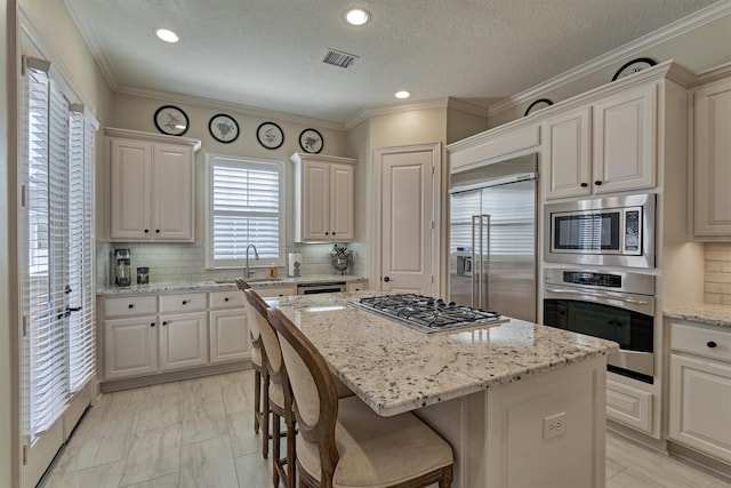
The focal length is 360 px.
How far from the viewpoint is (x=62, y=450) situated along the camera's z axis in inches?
90.4

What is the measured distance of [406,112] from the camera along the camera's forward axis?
13.7 ft

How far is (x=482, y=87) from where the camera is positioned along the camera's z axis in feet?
12.1

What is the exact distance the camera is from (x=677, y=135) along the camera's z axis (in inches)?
91.0

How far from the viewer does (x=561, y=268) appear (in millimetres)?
2814

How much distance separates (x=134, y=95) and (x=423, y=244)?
344 centimetres

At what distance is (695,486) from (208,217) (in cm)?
451

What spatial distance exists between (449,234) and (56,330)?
337 cm

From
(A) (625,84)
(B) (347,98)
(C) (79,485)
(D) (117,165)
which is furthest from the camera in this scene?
(B) (347,98)

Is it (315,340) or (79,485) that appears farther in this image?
(79,485)

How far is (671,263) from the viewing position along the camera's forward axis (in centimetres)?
227

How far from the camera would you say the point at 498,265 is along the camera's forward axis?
332 centimetres

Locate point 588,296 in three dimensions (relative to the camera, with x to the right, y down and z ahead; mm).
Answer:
(1630, 383, 2607)

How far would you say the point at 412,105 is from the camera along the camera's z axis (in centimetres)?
410

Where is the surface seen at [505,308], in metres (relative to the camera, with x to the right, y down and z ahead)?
(1.28, 0.59, 3.27)

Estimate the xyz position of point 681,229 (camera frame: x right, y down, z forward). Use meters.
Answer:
(2.07, -0.10, 2.34)

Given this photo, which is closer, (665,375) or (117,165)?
(665,375)

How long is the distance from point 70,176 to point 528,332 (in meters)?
2.98

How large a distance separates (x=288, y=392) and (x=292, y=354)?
45 centimetres

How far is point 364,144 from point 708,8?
3.09 m

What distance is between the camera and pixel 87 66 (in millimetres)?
2809

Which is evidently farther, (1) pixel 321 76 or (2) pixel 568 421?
(1) pixel 321 76

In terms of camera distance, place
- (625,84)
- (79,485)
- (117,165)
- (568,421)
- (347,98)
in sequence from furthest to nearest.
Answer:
(347,98) > (117,165) > (625,84) > (79,485) > (568,421)
